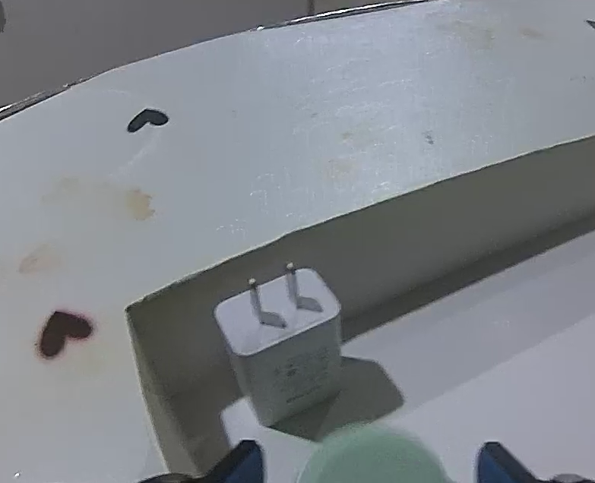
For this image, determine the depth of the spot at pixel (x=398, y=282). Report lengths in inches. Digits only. 8.9
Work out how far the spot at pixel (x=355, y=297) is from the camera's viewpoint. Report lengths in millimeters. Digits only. 219
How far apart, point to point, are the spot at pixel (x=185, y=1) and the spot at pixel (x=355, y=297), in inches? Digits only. 36.0
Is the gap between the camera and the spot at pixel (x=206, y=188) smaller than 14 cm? no
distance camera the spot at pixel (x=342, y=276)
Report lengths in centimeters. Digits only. 21.2
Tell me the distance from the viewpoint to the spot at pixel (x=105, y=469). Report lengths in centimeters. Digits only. 18.9
